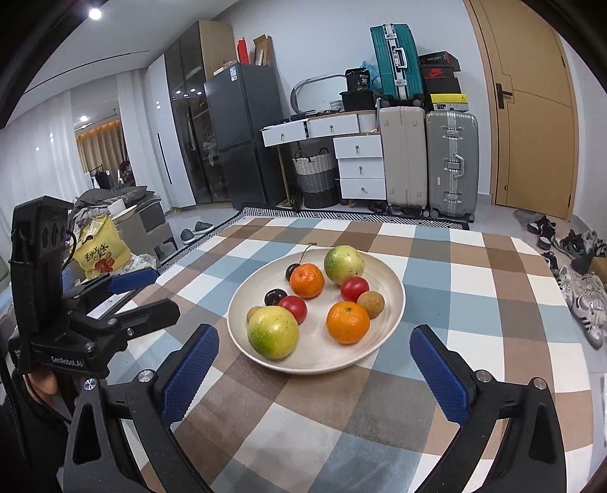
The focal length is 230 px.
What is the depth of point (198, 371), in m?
0.08
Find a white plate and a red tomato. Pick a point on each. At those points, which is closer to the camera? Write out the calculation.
White plate: at (317, 353), depth ≈ 21.5 cm
Red tomato: at (296, 305), depth ≈ 24.6 cm
Compare the depths: 21.5 < 24.6
Answer: white plate
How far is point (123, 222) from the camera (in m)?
0.96
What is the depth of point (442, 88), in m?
1.43
